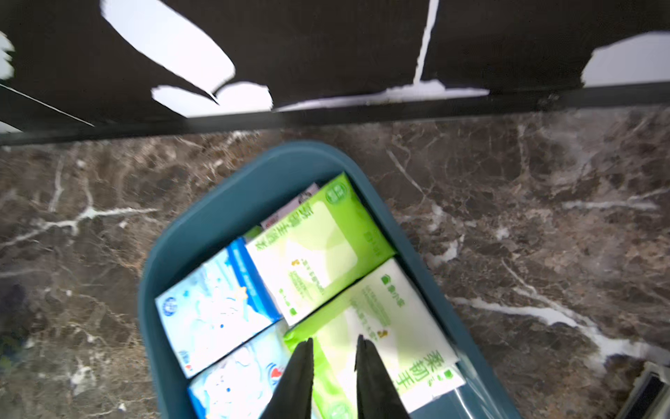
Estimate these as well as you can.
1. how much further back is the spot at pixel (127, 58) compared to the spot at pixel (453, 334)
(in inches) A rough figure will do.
Depth difference is 4 inches.
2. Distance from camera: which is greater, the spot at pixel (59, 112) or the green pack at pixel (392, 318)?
That's the spot at pixel (59, 112).
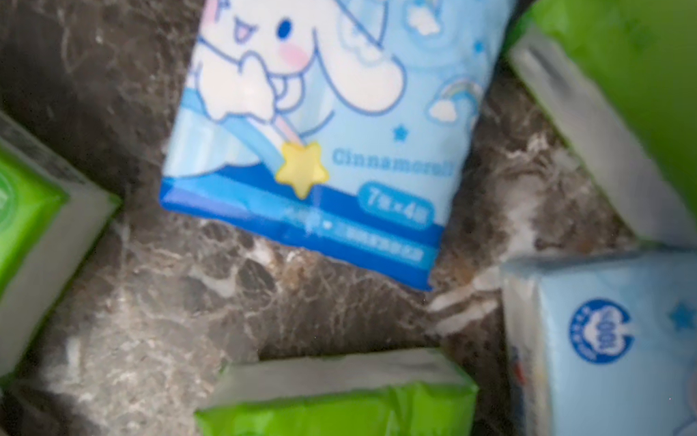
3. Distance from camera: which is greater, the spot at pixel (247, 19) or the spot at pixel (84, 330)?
That's the spot at pixel (84, 330).
